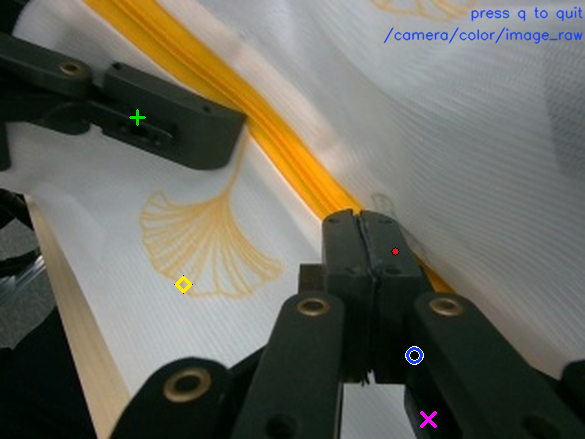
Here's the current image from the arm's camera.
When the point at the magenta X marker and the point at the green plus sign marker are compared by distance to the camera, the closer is the point at the magenta X marker.
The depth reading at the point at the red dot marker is 8.2 cm.
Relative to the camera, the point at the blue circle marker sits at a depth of 7.1 cm.
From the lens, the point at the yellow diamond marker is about 13.5 cm away.
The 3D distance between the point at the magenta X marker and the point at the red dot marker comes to 3.2 cm.
